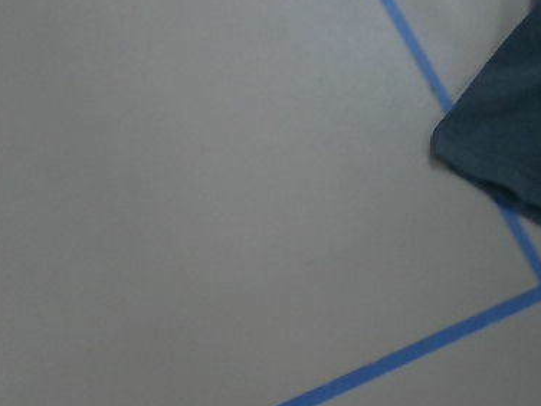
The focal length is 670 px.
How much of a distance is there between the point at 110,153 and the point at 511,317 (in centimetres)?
29.2

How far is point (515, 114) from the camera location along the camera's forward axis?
1.642 feet

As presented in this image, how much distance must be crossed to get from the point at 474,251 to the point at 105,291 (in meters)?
0.248

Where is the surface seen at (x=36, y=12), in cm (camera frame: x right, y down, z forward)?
(-17.0, -13.8, 49.7)

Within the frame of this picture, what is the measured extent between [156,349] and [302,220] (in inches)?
5.09

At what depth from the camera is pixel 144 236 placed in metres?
0.439

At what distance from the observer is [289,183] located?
46.4cm

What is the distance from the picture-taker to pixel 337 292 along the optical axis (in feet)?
1.432

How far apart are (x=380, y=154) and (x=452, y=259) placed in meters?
0.090

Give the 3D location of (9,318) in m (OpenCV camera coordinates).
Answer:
(-0.162, 0.072, 0.410)

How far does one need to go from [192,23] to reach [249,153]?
113mm

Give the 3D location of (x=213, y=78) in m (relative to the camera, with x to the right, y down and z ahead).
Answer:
(-0.041, -0.089, 0.490)

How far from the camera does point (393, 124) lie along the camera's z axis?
49.0 centimetres

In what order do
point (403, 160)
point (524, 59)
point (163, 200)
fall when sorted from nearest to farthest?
point (163, 200)
point (403, 160)
point (524, 59)

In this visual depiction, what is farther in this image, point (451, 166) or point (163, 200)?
point (451, 166)

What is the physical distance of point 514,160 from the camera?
48.6cm

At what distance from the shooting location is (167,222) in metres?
0.444

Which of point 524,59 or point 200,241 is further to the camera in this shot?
point 524,59

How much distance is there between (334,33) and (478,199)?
0.164 m

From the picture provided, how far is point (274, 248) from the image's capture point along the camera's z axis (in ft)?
1.458

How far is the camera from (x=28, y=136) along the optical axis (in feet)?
1.504

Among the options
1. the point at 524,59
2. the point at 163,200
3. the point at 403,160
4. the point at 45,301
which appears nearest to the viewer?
the point at 45,301

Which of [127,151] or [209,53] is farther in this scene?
[209,53]
